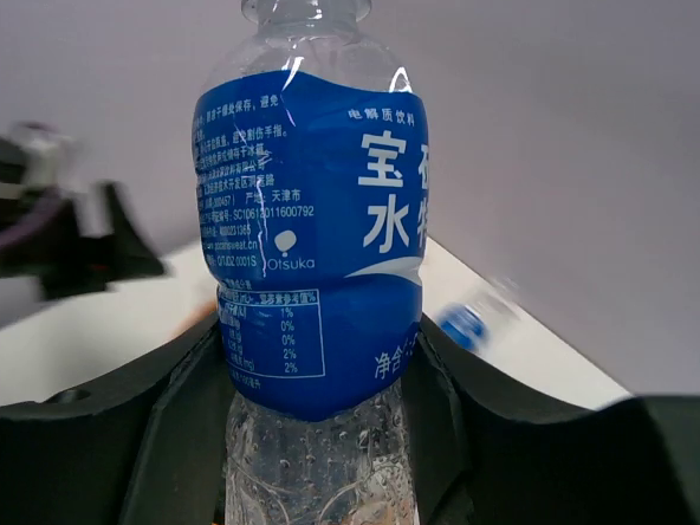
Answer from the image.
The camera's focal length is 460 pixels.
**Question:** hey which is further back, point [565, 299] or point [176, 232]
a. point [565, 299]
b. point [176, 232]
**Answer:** b

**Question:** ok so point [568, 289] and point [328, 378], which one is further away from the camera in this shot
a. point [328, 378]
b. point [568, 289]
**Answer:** b

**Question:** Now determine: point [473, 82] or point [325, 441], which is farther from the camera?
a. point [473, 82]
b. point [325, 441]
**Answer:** a

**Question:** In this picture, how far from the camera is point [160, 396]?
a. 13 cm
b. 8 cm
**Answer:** b

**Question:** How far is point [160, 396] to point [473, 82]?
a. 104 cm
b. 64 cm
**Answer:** b

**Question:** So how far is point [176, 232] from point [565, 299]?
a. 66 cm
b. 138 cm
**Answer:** a

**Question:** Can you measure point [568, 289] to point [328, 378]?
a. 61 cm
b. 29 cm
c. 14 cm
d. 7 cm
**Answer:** a

